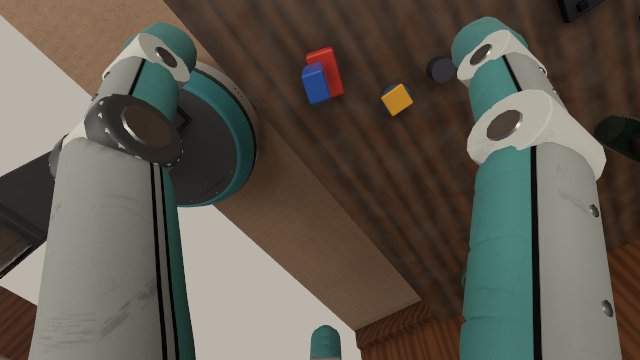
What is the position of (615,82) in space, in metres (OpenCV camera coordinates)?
(0.492, -0.162, 0.498)

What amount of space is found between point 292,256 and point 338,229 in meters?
0.329

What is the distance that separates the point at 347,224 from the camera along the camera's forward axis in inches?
64.46

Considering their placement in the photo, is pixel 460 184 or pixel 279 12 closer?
pixel 279 12

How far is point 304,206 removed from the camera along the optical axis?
157.8cm

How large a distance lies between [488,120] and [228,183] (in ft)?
3.981

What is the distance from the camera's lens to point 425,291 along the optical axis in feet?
2.428

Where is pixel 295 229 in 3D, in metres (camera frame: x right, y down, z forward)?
(-0.135, 0.273, 1.652)

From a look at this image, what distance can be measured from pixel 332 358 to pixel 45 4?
5.263 feet

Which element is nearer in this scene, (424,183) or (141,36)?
(141,36)

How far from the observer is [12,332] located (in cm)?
177.9

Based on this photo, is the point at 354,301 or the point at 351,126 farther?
the point at 354,301

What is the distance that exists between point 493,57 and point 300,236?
1.643 meters

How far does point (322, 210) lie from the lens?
159.1 cm

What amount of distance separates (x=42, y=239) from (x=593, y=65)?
0.954 meters

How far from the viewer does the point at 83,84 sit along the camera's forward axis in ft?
4.156

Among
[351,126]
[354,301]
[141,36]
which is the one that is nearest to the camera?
[141,36]

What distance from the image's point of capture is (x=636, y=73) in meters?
0.491

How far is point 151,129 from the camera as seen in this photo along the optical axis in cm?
6.2

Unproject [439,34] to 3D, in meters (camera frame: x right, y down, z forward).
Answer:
(0.184, -0.224, 0.461)

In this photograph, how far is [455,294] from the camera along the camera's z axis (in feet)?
2.448

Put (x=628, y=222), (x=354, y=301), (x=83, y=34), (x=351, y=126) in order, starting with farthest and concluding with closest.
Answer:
(x=354, y=301) → (x=83, y=34) → (x=628, y=222) → (x=351, y=126)

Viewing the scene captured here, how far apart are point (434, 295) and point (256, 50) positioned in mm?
684
